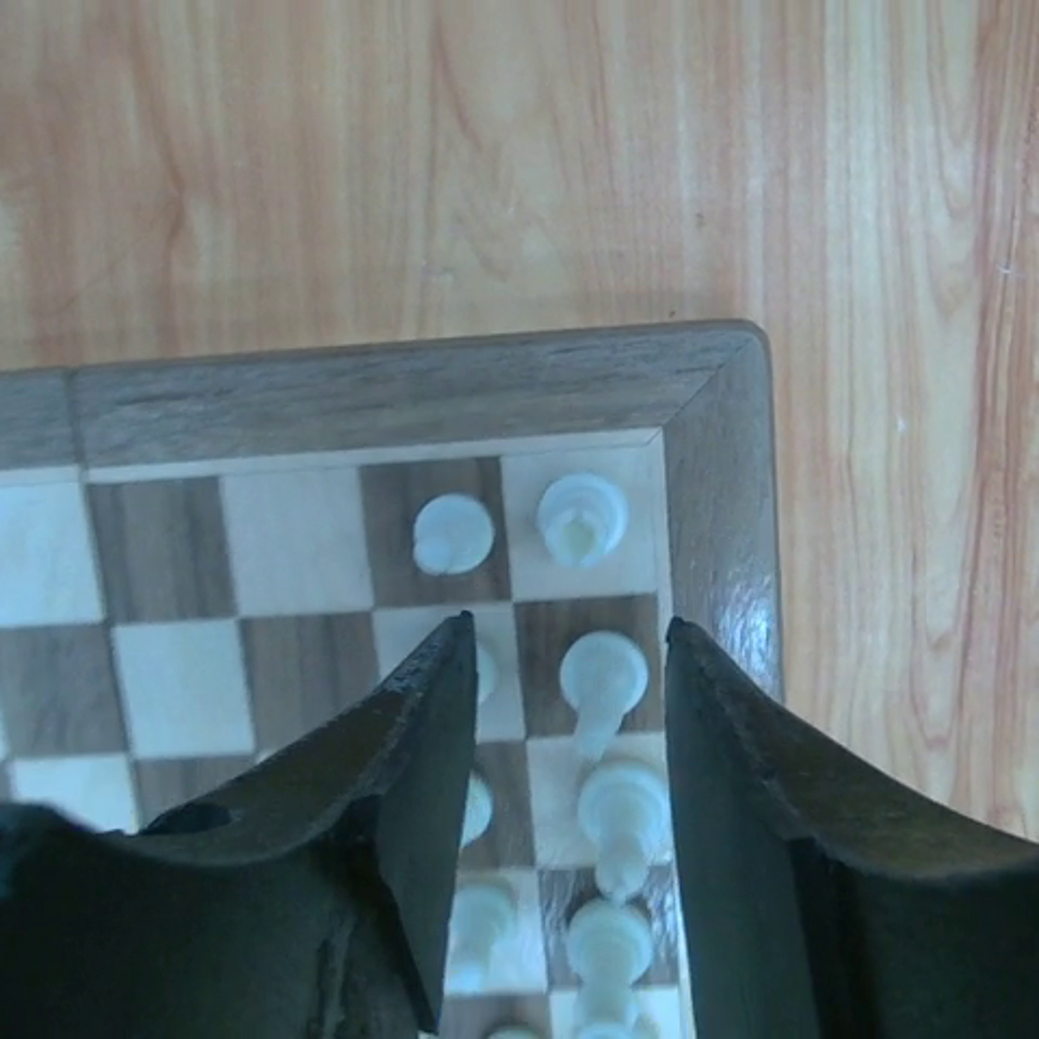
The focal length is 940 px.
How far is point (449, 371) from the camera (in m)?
0.188
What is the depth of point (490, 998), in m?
0.213
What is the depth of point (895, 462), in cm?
21.2
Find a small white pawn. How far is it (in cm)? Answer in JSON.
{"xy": [605, 672], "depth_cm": 19.3}
